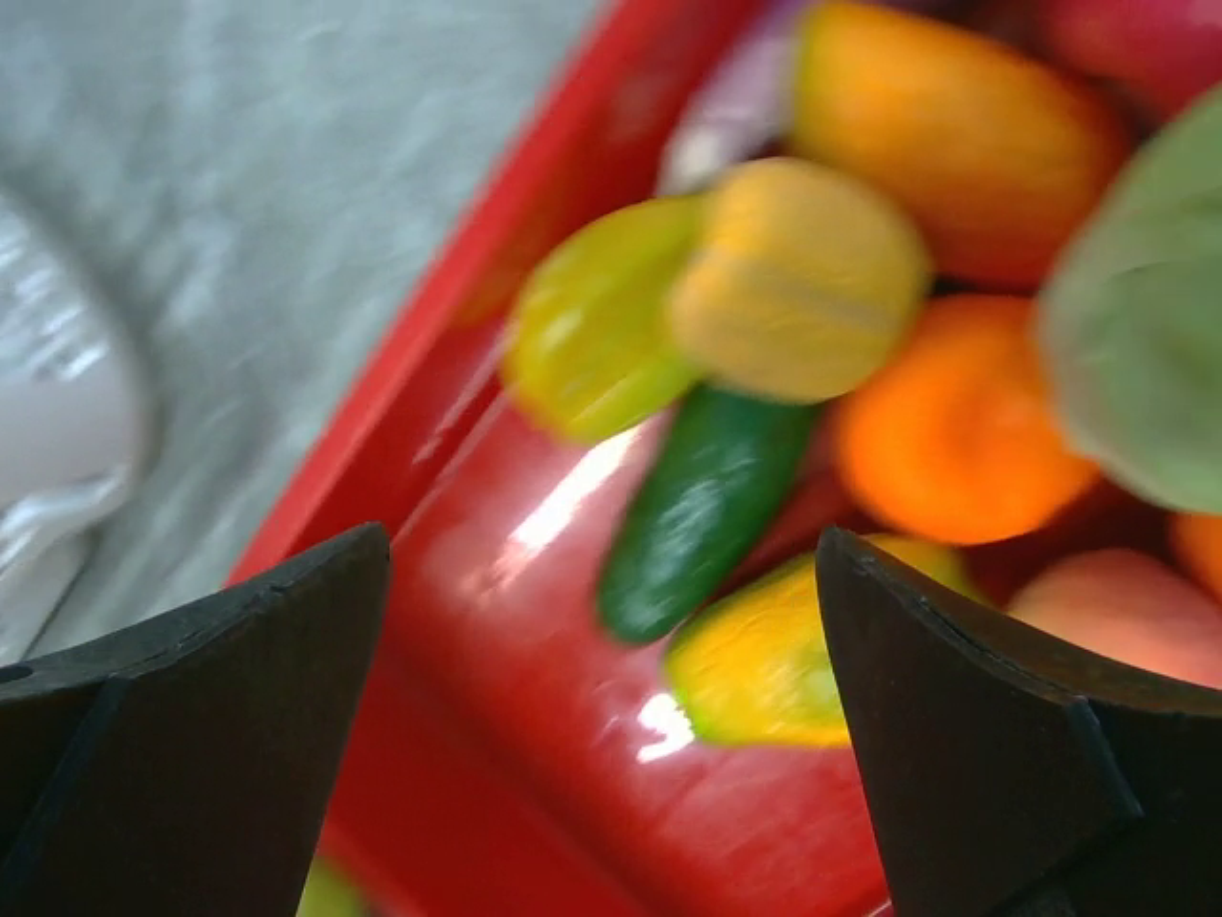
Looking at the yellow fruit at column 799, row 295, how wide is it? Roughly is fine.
6 centimeters
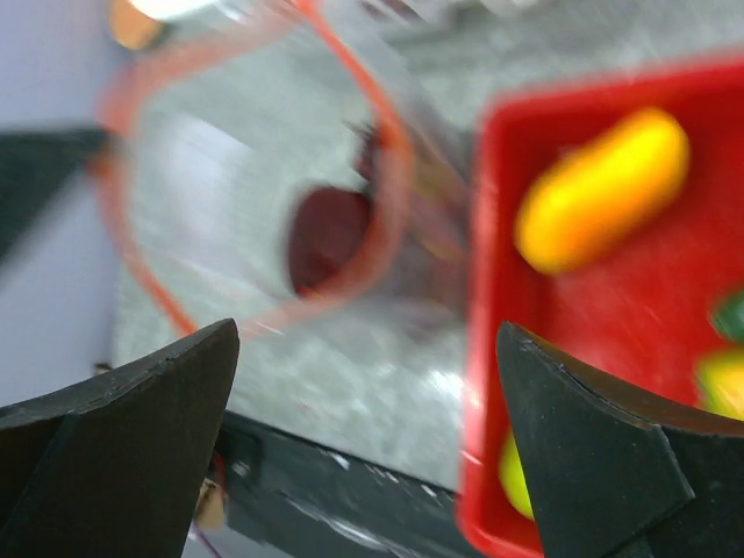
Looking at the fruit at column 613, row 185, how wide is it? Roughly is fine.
6 centimeters
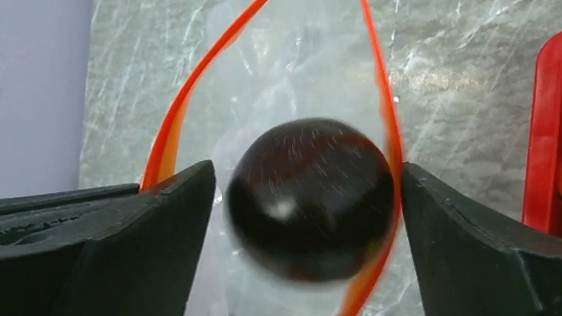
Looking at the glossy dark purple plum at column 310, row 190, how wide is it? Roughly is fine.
6 centimeters
